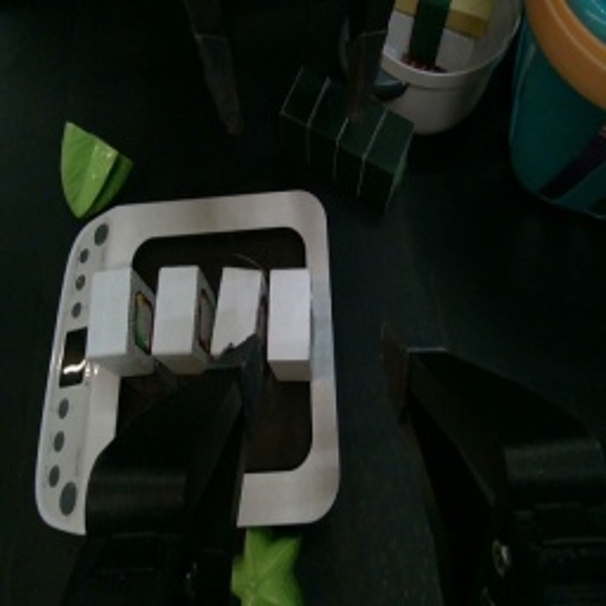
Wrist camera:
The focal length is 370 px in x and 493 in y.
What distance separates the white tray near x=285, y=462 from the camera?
It's 202 mm away.
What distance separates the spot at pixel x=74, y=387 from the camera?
It's 220 mm away.
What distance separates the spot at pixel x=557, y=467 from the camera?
It's 71 mm away.
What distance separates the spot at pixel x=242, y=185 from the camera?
It's 279 mm away.
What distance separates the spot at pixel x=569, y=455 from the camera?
It's 72 mm away.
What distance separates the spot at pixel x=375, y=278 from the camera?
It's 255 mm away.
